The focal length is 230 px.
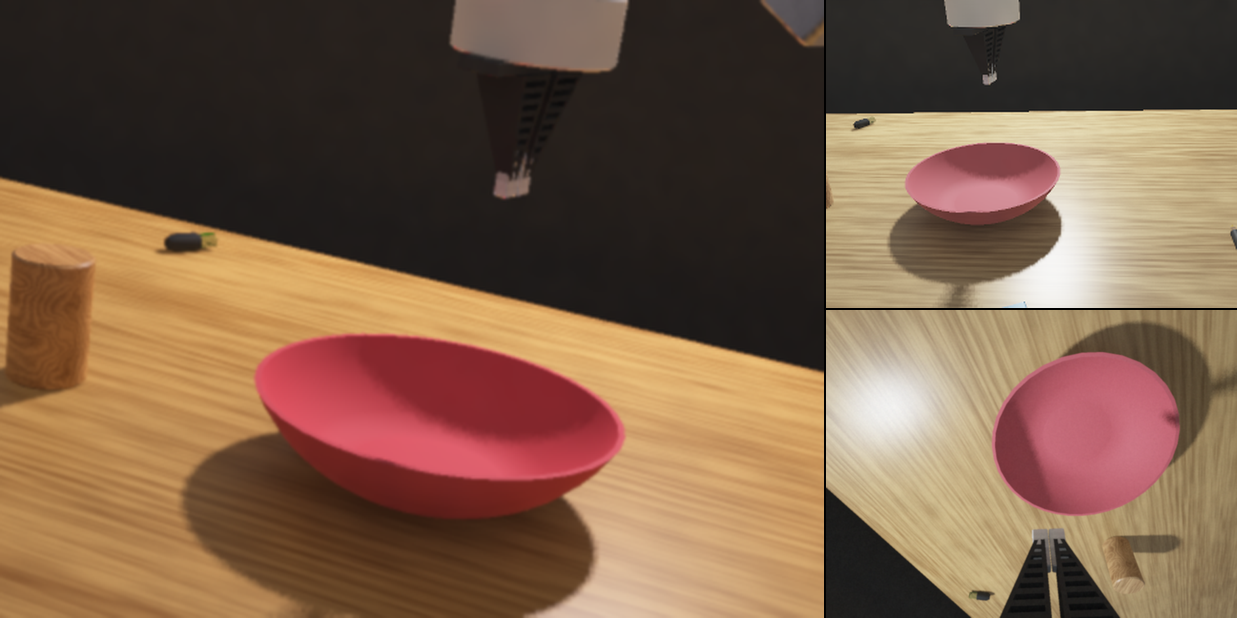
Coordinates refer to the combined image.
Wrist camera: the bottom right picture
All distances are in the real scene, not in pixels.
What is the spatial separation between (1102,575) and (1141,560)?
0.076 metres

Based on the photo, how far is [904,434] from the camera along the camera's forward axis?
265 mm

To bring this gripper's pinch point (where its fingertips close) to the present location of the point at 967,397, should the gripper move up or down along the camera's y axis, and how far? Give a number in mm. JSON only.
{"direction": "up", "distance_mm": 113}

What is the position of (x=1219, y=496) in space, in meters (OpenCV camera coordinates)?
(0.247, 0.042, 0.297)

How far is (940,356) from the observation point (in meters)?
0.217

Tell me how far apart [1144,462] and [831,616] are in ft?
1.917

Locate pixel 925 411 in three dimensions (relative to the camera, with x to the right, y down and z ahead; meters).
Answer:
(-0.117, -0.057, 0.248)

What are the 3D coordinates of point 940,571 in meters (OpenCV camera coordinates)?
(-0.168, 0.200, 0.420)

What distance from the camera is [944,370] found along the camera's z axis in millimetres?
224

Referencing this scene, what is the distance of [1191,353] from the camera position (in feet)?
0.680

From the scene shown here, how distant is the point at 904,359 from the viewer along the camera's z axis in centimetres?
21.9

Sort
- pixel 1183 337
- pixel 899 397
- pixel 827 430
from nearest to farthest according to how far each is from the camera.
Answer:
pixel 1183 337 < pixel 899 397 < pixel 827 430

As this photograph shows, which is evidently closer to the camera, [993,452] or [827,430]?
[993,452]

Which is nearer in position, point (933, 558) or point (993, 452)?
point (993, 452)

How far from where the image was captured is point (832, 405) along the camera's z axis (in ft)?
0.814

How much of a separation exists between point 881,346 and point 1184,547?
475 mm

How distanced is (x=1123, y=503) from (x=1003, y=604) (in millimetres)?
376

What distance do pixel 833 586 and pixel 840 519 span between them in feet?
0.408

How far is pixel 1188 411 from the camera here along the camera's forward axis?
23.6 cm

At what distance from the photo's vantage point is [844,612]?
0.431 m

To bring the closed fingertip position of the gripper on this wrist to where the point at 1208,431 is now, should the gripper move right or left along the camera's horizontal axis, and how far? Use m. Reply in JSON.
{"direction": "right", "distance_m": 0.184}

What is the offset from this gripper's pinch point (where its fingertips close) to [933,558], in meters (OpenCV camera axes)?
(-0.183, 0.123, 0.254)

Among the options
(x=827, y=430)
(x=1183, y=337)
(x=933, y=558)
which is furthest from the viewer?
(x=933, y=558)

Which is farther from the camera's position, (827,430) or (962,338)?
(827,430)

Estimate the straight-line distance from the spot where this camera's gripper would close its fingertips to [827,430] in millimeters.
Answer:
290

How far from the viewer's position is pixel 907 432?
26.3 centimetres

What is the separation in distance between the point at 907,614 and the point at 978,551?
13.71 inches
